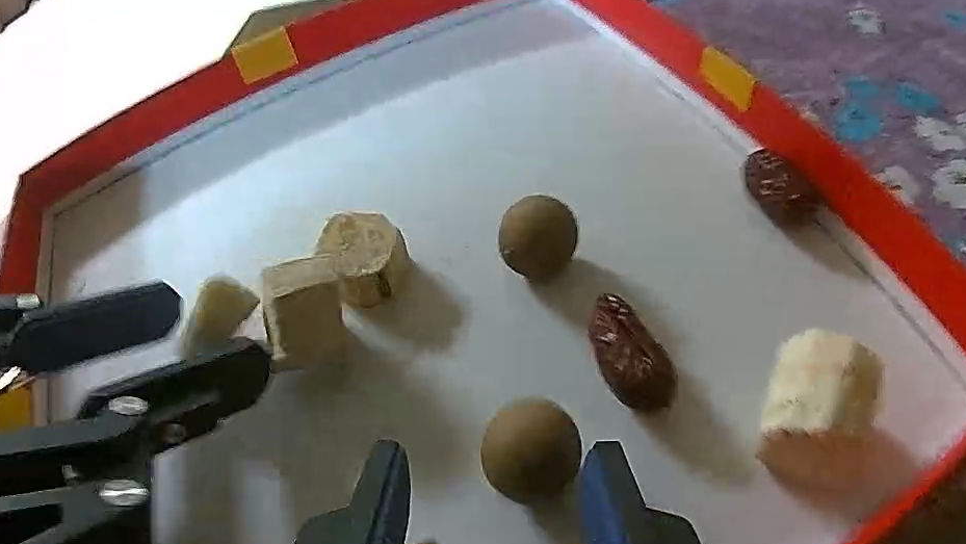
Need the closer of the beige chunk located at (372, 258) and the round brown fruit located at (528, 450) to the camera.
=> The round brown fruit is closer.
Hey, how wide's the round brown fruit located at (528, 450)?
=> My estimate is 2.2 cm.
